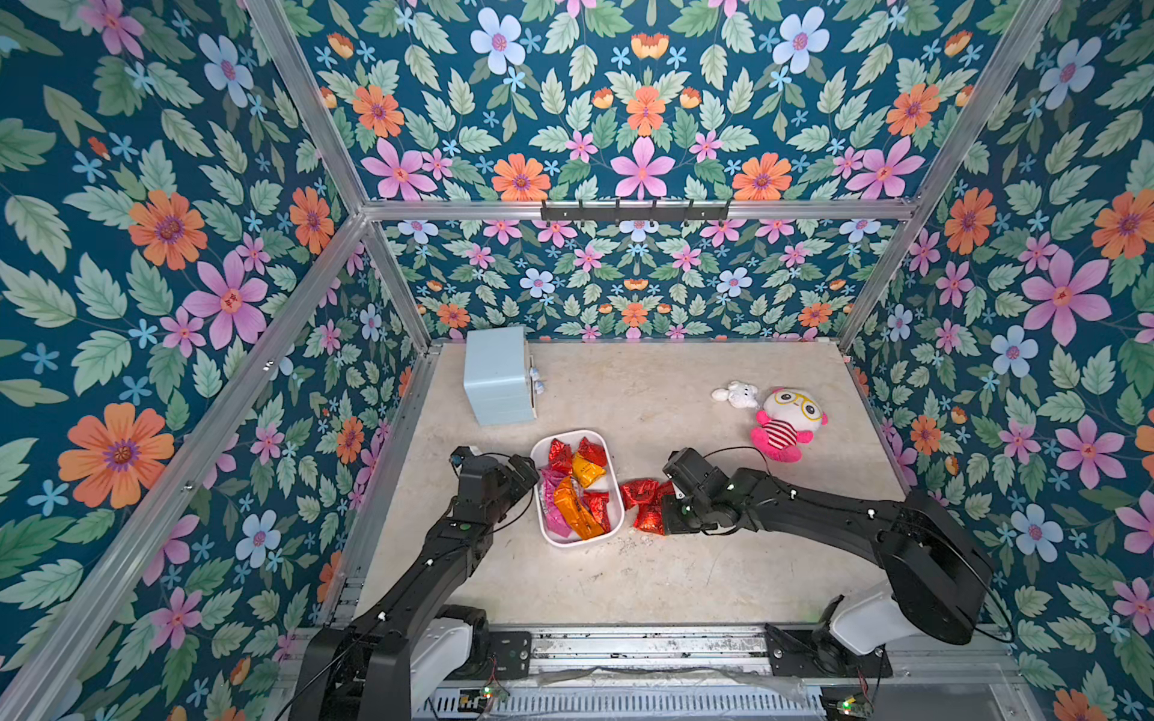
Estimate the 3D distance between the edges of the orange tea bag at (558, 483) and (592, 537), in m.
0.12
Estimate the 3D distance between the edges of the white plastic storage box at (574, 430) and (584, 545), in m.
0.25
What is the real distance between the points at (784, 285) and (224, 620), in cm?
127.0
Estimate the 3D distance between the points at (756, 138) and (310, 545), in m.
1.15
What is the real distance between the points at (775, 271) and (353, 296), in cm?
98.8
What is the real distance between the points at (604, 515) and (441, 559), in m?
0.38
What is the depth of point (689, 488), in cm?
69.6
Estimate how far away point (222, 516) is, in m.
0.65
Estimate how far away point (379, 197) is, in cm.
94.3
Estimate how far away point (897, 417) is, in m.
1.05
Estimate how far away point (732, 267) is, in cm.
108.7
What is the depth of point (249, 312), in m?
0.70
